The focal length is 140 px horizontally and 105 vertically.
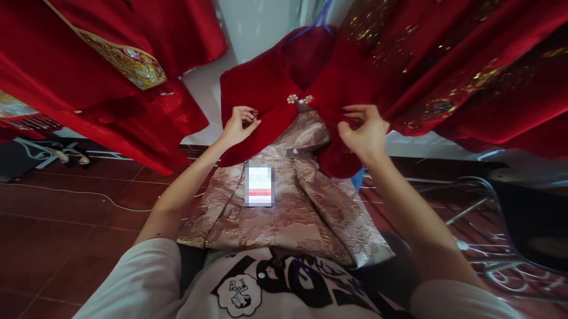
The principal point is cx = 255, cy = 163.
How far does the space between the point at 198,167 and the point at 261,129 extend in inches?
7.77

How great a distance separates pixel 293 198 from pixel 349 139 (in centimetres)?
22.5

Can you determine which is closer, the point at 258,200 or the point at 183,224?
the point at 183,224

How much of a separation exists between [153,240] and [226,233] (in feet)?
0.41

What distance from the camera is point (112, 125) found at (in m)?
0.48

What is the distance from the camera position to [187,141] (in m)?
1.04

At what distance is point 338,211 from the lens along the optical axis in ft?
1.12

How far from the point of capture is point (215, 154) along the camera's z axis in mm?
332

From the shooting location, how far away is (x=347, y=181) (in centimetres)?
44.3

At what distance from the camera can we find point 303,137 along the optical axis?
0.38 m

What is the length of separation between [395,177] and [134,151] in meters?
0.79

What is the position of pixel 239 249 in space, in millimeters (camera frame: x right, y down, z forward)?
(-29, 208, 264)

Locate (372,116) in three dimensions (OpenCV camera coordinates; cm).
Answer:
(19.8, -10.4, 24.4)

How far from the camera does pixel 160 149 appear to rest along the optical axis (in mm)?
703

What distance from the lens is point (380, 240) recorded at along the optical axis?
32.3 cm

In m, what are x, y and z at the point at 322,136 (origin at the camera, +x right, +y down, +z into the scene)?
(0.180, -0.094, 0.386)

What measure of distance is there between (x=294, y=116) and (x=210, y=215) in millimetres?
371

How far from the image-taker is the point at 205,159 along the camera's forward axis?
1.047 feet

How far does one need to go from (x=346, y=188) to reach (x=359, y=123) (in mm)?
256
